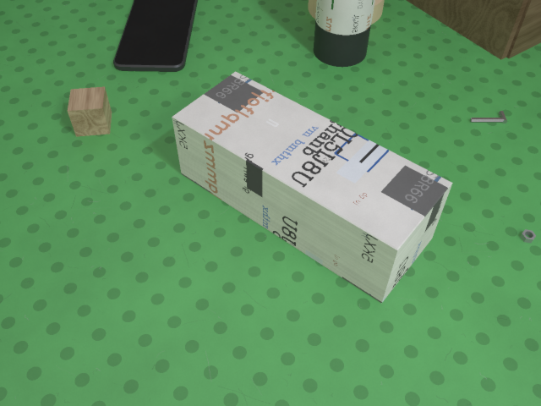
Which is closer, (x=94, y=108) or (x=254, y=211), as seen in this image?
(x=254, y=211)

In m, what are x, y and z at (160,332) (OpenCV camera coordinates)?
(-0.080, 0.094, 0.408)

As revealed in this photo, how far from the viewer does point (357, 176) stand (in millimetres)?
414

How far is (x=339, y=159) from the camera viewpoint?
0.426 metres

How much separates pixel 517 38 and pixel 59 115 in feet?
1.604

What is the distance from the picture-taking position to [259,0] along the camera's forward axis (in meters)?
0.705

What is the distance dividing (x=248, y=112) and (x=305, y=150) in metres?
0.063

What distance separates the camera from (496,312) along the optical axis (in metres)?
0.420

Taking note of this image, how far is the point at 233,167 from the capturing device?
44.2cm

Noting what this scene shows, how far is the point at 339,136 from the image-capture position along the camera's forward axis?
44.2cm

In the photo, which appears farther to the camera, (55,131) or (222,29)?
(222,29)

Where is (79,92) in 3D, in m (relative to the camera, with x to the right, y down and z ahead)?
(-0.181, -0.105, 0.534)

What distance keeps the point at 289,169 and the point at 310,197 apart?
0.031 meters

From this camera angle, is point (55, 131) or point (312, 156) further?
point (55, 131)

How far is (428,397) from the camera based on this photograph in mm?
378

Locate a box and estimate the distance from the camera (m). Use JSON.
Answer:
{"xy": [311, 182], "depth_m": 0.410}

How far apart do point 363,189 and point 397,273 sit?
0.224 ft

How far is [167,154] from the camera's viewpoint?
52.7cm
